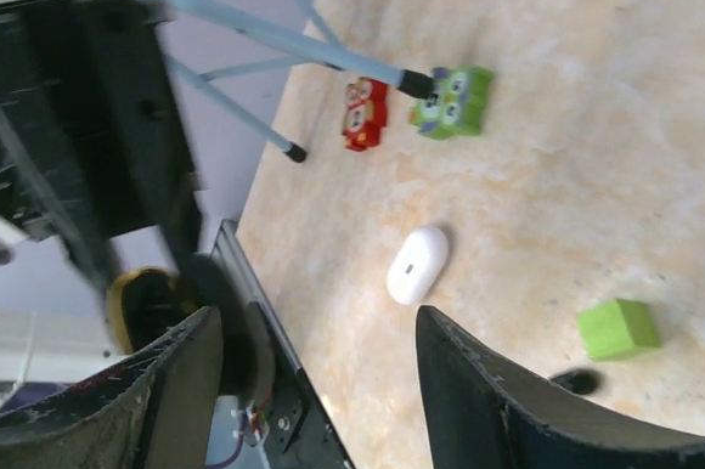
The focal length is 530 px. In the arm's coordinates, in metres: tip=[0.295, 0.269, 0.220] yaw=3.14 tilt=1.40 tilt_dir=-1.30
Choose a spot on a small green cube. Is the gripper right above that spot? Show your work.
Small green cube: pixel (618, 329)
Spot straight below the gripper: (679, 371)
Offset right in the picture ≈ -0.012 m
Offset up in the picture ≈ 0.020 m
Picture right, in the arm's axes = (cos(yaw), sin(yaw)) = (cos(3.14), sin(3.14)) = (-1.000, 0.002)
Picture up, in the arm's axes = (-sin(yaw), cos(yaw)) = (-0.002, -1.000)
Move = offset right × picture right + offset up × picture up = -0.012 × (-1.000, 0.002) + 0.020 × (-0.002, -1.000) = (0.012, -0.020) m
Target = tip + move = (0.295, 0.269) + (0.012, -0.020) = (0.307, 0.249) m
Length of the move = √(0.012² + (-0.020)²) = 0.023 m
Lined up (within 0.02 m)? 0.023 ≥ 0.02, so no
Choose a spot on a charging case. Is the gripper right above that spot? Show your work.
Charging case: pixel (421, 258)
Spot straight below the gripper: (679, 371)
Offset right in the picture ≈ -0.150 m
Offset up in the picture ≈ 0.102 m
Picture right, in the arm's axes = (cos(yaw), sin(yaw)) = (cos(3.14), sin(3.14)) = (-1.000, 0.002)
Picture up, in the arm's axes = (-sin(yaw), cos(yaw)) = (-0.002, -1.000)
Move = offset right × picture right + offset up × picture up = -0.150 × (-1.000, 0.002) + 0.102 × (-0.002, -1.000) = (0.150, -0.102) m
Target = tip + move = (0.295, 0.269) + (0.150, -0.102) = (0.445, 0.167) m
Length of the move = √(0.150² + (-0.102)²) = 0.181 m
Lined up (within 0.02 m)? 0.181 ≥ 0.02, so no
